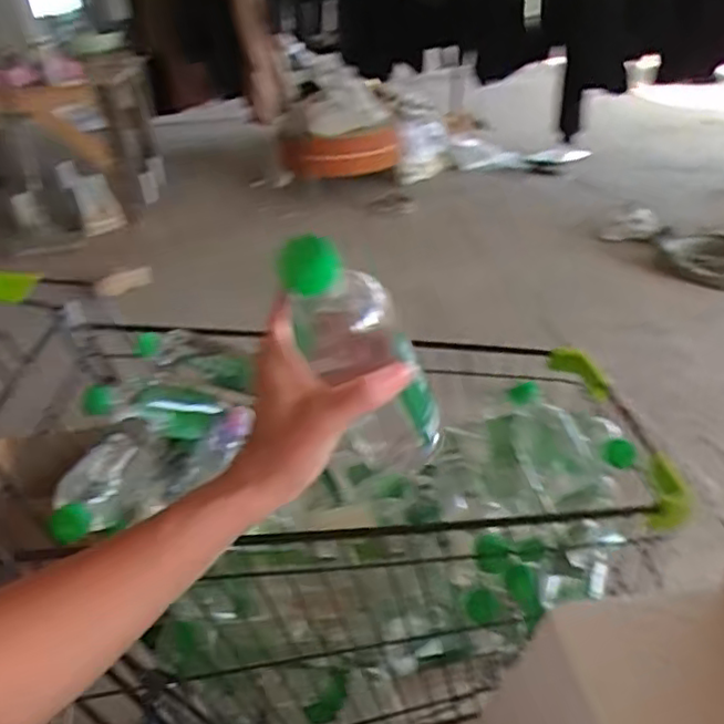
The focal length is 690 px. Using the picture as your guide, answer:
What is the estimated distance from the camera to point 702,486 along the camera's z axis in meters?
1.726

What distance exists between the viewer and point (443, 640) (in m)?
0.695

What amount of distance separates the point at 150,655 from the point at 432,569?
0.287 metres

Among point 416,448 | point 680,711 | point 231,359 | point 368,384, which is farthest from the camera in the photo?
point 231,359

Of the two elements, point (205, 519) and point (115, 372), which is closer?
point (205, 519)

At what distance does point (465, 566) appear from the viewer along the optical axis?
0.699m

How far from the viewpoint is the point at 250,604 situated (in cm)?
61.9

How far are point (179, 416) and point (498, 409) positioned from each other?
39.8 centimetres

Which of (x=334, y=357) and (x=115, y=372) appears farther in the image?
(x=115, y=372)

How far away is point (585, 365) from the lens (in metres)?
0.859

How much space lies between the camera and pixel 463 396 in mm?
926

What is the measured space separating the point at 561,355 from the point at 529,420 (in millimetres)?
143

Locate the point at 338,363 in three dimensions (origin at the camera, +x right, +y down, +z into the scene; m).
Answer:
(-0.015, 0.001, 0.430)

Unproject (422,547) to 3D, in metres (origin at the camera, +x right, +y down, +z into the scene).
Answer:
(0.061, 0.187, 0.698)

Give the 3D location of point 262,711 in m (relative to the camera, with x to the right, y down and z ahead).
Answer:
(-0.101, 0.357, 0.707)

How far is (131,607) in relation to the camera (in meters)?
0.420

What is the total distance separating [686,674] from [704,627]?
4.2cm

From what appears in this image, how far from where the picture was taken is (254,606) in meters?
0.620

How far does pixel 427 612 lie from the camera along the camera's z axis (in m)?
0.719

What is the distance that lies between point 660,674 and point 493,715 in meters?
0.226

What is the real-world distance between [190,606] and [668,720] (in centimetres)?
40.2

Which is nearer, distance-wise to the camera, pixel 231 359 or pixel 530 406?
pixel 530 406

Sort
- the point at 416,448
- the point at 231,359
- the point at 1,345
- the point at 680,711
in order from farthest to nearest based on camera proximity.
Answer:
the point at 231,359, the point at 1,345, the point at 680,711, the point at 416,448
